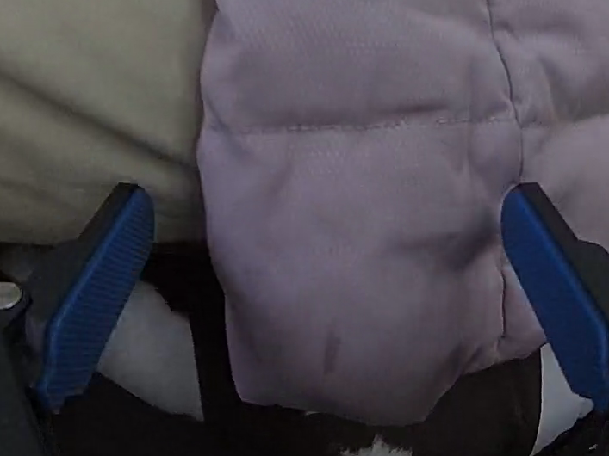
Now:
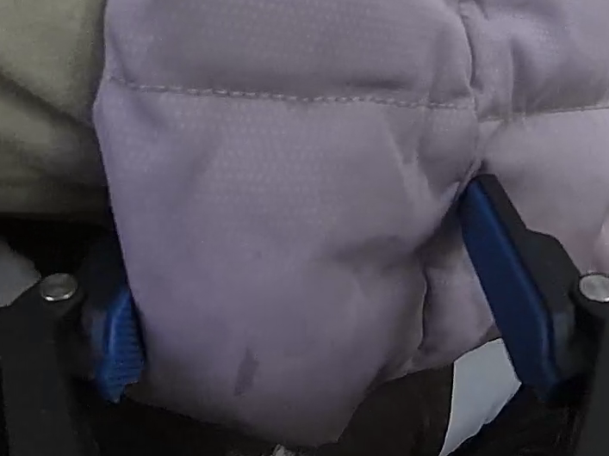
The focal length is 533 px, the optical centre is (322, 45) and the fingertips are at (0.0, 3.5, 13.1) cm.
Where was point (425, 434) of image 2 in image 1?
[518, 427]
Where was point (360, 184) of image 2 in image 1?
[416, 191]
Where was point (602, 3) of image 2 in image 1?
out of view
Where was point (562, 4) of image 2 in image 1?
[586, 20]
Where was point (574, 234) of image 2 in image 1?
out of view
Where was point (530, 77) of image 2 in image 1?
[565, 87]
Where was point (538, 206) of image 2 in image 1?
[593, 203]
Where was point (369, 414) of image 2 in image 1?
[459, 401]
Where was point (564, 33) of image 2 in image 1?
[592, 45]
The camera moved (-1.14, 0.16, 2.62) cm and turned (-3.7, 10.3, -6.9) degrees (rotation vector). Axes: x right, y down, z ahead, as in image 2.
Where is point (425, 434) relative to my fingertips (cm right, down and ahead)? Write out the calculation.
Match in image 1: (518, 427)
Lens distortion: too large to triangulate
Estimated depth ≈ 17.3 cm
Right of the camera ≈ 4.2 cm
Down from the camera ≈ 16.1 cm
From the fingertips = (right, down, depth) - fingertips = (4.2, 16.1, 17.3) - (0.0, 3.5, 13.1) = (4.2, 12.6, 4.2) cm
If I closed now, would that point be between the fingertips? no
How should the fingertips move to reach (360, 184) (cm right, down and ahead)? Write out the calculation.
Match in image 1: (416, 191)
Lens distortion: small
With the camera's turn undone = (416, 191) rotated by (3.7, -10.3, 6.9) degrees = (303, 157)
Parallax in x = 303 - 360 = -57 px
Pixels from centre = 303 - 322 = -19 px
Depth = (focal length * move right - pixels from centre * move ahead) / parallax = (533 * (-1.14) - (-19) * 2.62) / (-57) = (-607.62 - (-49.78)) / (-57) = -557.84 / (-57) = 9.8 cm
Right of the camera = (x - centre x) * depth / focal length = (360 - 322) * 9.8 / 533 = 0.7 cm
Down from the camera = (y - centre y) * depth / focal length = (184 - 45) * 9.8 / 533 = 2.6 cm
From the fingertips = (right, down, depth) - fingertips = (0.7, 2.6, 9.8) - (0.0, 3.5, 13.1) = (0.7, -0.9, -3.3) cm
If I closed now, would that point be between the fingertips? maybe
